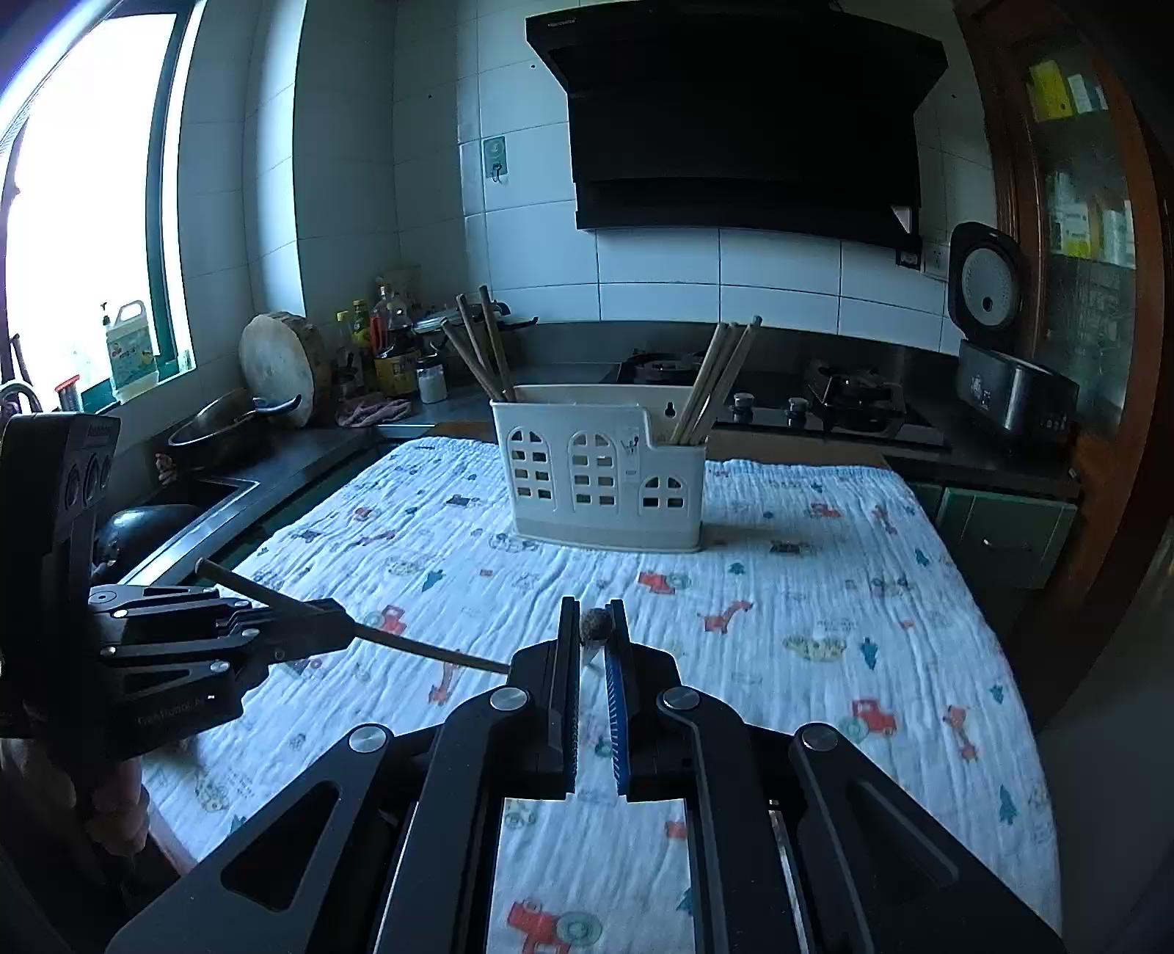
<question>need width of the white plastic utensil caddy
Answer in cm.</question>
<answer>18.7</answer>
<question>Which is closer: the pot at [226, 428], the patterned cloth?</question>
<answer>patterned cloth</answer>
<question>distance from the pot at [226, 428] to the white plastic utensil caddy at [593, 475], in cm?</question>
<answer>84.7</answer>
